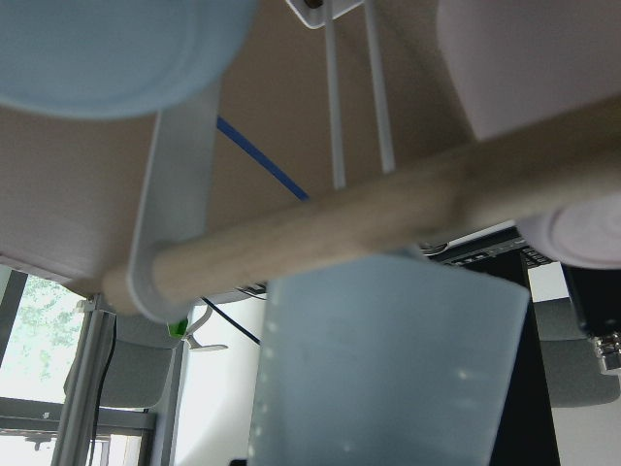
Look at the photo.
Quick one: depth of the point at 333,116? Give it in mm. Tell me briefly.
The depth of the point at 333,116 is 297 mm.
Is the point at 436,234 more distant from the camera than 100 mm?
No.
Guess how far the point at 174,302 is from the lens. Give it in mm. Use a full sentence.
The range from the camera to the point at 174,302 is 100 mm.
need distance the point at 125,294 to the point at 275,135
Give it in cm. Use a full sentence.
The segment joining the point at 125,294 and the point at 275,135 has a length of 23.6 cm.
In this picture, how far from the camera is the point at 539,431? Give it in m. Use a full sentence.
The range from the camera to the point at 539,431 is 0.351 m.
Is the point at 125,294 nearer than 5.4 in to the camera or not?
Yes.
